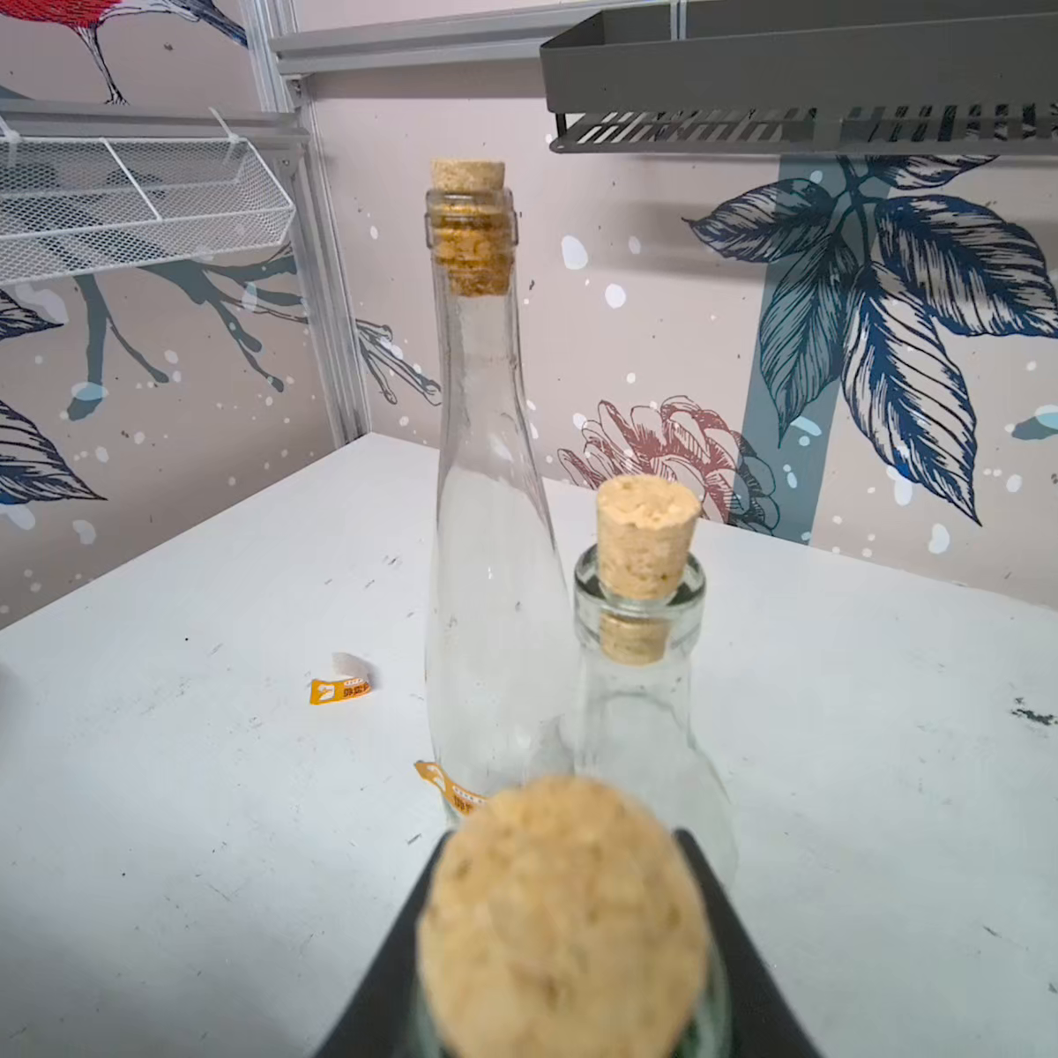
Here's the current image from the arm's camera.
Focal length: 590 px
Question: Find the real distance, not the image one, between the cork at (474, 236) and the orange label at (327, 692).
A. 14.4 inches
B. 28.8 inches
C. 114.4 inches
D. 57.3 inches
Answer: A.

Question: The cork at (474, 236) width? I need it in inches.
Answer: 1.0 inches

